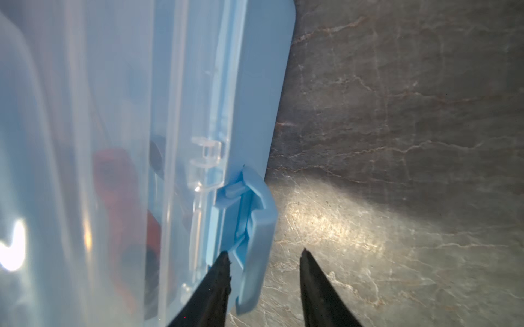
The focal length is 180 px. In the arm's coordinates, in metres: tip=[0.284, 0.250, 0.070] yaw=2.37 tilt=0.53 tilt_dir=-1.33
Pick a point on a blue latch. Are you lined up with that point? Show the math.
Blue latch: at (237, 237)
Spot straight below the gripper: (263, 264)
Gap right in the image ≈ -0.018 m
Gap up in the image ≈ 0.007 m
Image right, in the arm's axes = (cos(yaw), sin(yaw)) = (cos(2.37), sin(2.37)) = (-0.717, 0.697)
Image up, in the arm's axes = (-sin(yaw), cos(yaw)) = (-0.697, -0.717)
Move = gap right × image right + gap up × image up = -0.018 × (-0.717, 0.697) + 0.007 × (-0.697, -0.717) = (0.008, -0.018) m
Target = tip + move = (0.284, 0.250) + (0.008, -0.018) = (0.292, 0.232) m
Length of the move = √(0.008² + (-0.018)²) = 0.01970 m
Lined up (within 0.02 m)? 0.01970 < 0.02, so yes
